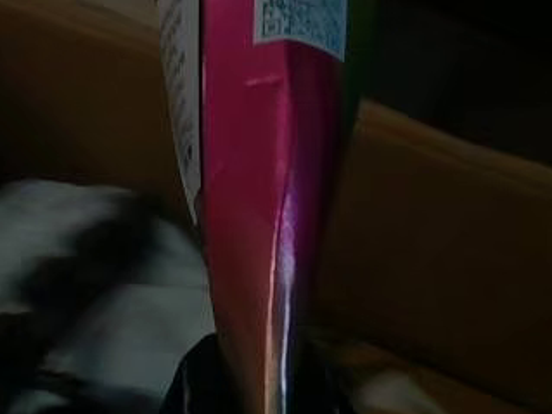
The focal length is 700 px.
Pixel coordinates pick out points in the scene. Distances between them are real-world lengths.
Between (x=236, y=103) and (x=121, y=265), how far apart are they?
29.7cm

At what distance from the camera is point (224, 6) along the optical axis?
0.091 meters

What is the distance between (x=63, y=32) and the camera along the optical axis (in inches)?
13.59

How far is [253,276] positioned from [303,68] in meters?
0.027

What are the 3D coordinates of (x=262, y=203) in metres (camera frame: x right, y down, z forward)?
(-0.002, 0.000, 0.081)

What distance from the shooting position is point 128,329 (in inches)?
13.01

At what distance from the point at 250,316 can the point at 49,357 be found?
0.824ft

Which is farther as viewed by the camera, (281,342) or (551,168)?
(551,168)

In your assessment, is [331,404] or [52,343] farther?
[52,343]

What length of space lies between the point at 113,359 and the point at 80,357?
15 millimetres

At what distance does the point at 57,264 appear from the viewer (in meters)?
0.344

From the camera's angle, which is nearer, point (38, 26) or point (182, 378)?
point (182, 378)

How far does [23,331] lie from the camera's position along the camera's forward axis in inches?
10.92

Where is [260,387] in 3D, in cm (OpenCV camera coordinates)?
(-0.2, 1.9, 7.3)

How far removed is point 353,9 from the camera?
96 mm

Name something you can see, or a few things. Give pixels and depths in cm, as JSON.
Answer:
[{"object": "pink carton", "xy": [267, 99], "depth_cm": 8.6}]

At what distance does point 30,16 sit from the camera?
34.5 centimetres

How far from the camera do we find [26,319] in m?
0.286
